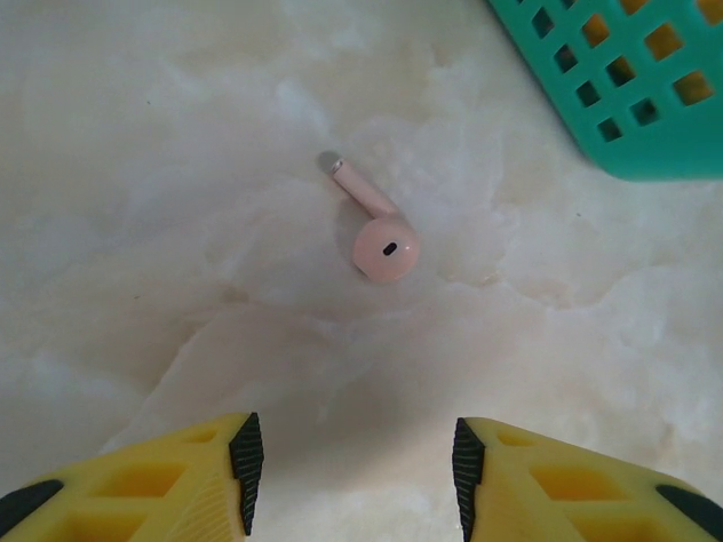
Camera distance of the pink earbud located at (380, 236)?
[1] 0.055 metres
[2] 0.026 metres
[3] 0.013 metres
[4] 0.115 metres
4

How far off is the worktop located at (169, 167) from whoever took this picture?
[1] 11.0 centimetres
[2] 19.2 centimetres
1

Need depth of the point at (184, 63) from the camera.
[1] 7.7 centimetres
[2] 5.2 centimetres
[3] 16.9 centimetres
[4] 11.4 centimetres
4

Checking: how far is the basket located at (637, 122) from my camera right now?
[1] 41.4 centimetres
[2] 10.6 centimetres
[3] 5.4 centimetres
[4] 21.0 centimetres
2

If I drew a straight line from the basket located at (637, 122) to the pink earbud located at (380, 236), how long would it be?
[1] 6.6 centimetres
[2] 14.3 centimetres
1

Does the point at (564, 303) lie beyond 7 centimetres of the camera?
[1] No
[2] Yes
2

